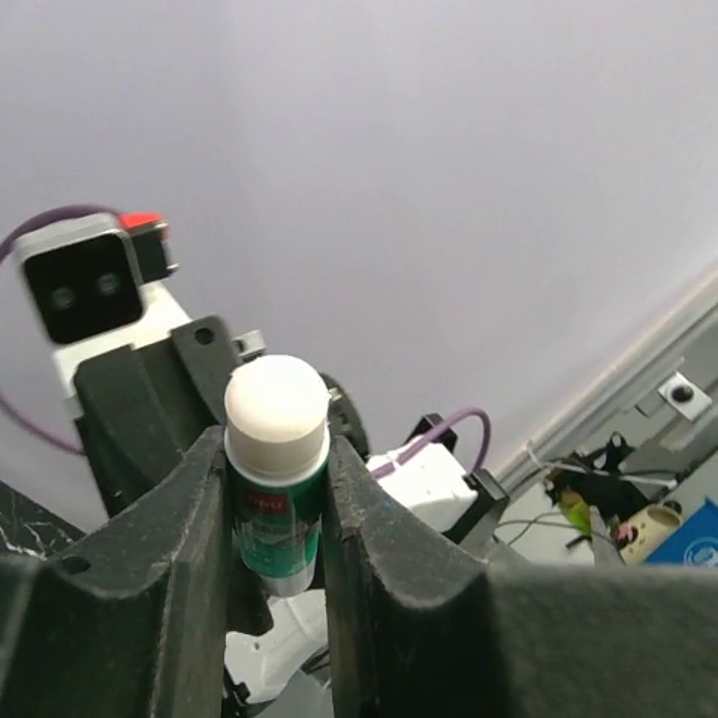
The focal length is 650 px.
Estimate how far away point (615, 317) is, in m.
0.81
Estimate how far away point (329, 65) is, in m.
0.66
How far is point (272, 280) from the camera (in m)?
0.75
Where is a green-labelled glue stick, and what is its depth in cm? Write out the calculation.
Location: (274, 395)
Edge pixels: (231, 475), (325, 475)
Apparent span = 325 - 231 = 94 px
Actual span ~ 1.7 cm
Depth = focal length * actual span / apparent span = 650 * 1.7 / 94 = 11.8 cm
